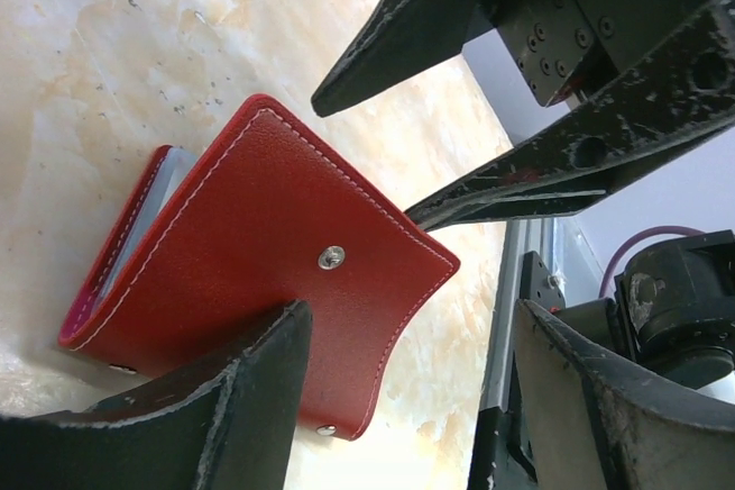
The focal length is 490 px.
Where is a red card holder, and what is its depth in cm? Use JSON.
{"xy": [274, 214], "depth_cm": 12.7}
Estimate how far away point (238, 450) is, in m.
0.088
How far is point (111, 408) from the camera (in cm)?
6.8
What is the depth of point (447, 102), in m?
0.406
